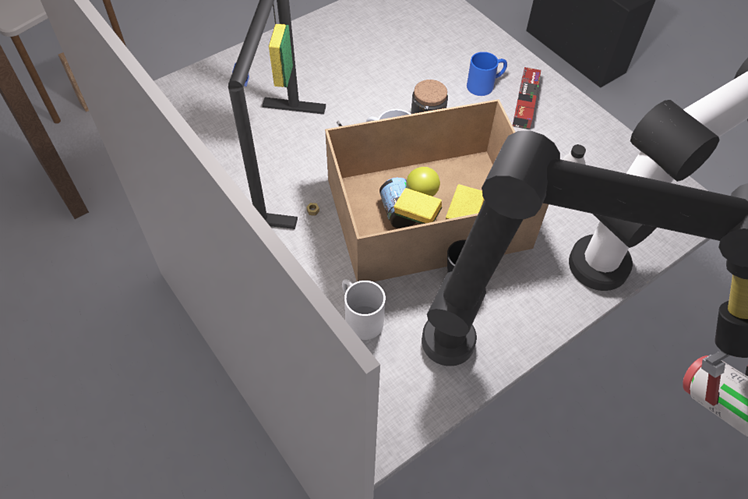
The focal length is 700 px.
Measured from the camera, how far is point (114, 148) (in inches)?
68.56

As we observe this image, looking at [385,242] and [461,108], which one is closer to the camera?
[385,242]

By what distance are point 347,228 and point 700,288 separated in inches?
61.01

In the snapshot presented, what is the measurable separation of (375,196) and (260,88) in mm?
468

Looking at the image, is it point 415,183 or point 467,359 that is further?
point 415,183

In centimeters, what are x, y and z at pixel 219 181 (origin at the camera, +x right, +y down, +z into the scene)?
(-21.1, -9.3, 94.8)

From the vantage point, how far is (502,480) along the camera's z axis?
2042mm

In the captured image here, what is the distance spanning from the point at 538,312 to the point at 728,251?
1.743 feet

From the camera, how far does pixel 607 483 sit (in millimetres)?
2042

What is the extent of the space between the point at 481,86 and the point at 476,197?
14.60 inches

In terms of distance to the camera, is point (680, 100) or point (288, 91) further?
point (680, 100)

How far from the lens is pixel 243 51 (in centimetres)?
128.1

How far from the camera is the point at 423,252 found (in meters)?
1.442

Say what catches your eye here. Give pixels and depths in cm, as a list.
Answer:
- box (527, 98): 176.1 cm
- jar (728, 394): 108.4 cm

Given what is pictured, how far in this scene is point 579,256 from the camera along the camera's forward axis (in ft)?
4.891

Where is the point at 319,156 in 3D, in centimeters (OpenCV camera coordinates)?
(-13.3, -22.6, 168.9)

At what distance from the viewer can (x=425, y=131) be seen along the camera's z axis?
158.6 cm

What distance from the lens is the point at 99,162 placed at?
2.712 metres
